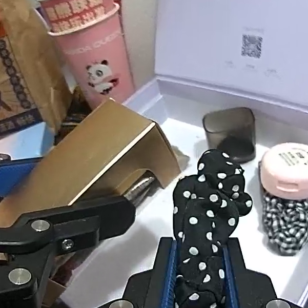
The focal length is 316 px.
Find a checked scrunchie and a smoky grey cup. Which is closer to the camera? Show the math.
Checked scrunchie: at (285, 224), depth ~ 21.7 cm
Smoky grey cup: at (230, 132), depth ~ 26.9 cm
Comparison: 21.7 < 26.9
Answer: checked scrunchie
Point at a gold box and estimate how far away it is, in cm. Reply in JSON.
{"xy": [103, 162], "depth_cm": 13.2}
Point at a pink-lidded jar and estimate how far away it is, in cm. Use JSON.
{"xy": [293, 170], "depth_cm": 21.6}
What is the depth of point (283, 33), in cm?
23.5
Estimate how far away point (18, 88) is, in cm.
33.3
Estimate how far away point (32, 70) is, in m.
0.33
